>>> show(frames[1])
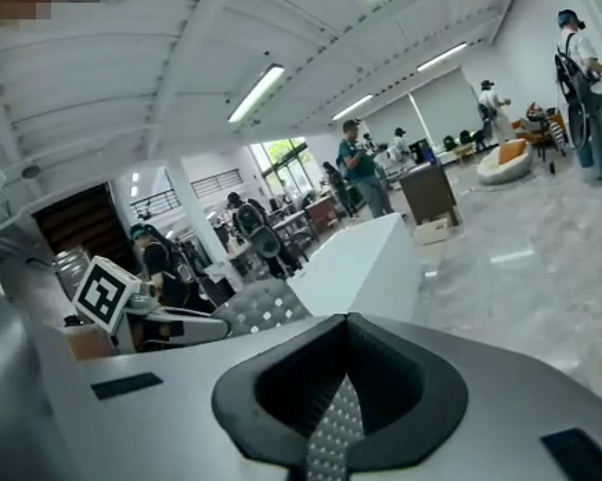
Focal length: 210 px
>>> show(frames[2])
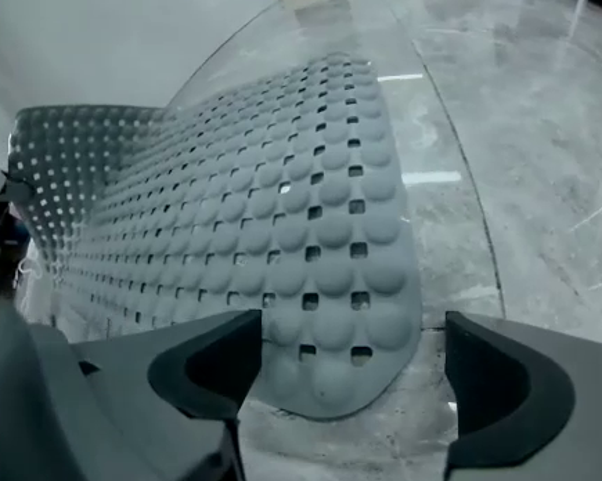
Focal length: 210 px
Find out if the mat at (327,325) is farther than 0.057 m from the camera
yes
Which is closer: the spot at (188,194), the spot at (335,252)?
the spot at (335,252)
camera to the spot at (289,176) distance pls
0.16 m
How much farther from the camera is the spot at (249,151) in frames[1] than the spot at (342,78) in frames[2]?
4.76 m
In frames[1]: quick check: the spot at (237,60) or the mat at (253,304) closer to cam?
the mat at (253,304)
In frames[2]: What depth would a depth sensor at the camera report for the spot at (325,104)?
0.17 m
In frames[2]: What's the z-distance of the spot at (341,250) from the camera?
0.12 m
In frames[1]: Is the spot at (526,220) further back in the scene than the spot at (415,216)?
no
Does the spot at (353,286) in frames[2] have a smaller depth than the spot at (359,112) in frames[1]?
yes
